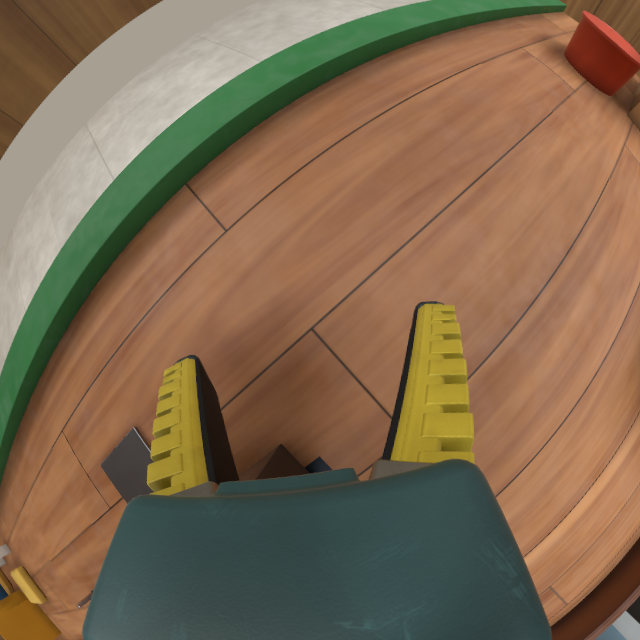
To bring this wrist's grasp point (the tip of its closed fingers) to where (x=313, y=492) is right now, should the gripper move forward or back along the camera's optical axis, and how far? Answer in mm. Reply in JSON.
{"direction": "back", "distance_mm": 94}

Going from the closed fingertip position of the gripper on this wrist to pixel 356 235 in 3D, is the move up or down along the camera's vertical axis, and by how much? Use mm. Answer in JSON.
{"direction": "up", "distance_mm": 95}

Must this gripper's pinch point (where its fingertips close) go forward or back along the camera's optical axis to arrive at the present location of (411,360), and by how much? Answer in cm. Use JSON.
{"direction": "back", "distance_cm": 4.6}

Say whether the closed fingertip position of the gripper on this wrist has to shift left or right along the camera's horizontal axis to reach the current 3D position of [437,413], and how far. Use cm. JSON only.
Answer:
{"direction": "right", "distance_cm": 3.6}

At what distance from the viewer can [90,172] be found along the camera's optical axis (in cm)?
134.3

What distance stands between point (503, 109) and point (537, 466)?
17.26 inches

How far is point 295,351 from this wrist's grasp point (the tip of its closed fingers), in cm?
11.3

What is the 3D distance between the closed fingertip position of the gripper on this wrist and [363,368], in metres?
0.116

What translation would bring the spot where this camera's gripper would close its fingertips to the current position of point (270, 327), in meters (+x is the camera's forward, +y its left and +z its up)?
(0.116, 0.038, 0.010)

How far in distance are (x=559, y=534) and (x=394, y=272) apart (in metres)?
0.400

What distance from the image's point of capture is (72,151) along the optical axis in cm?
141.2

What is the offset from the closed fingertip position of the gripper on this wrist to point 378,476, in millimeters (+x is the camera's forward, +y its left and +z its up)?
(-86, -18, -16)

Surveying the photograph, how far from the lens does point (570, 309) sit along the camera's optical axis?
228 millimetres

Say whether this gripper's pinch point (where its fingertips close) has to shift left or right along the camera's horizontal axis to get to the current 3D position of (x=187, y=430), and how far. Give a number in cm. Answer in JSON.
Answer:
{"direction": "left", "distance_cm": 3.8}

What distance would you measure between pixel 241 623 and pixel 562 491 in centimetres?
38.3

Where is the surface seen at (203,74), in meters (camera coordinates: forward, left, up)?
(1.327, 0.789, 1.662)

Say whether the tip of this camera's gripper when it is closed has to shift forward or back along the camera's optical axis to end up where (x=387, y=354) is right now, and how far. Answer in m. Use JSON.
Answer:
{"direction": "forward", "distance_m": 0.104}

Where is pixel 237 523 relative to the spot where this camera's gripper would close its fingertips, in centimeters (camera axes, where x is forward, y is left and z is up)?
(-9.9, 0.9, -1.9)

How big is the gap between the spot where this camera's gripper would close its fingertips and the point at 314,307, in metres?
0.117

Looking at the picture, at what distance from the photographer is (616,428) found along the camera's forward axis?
0.672 feet
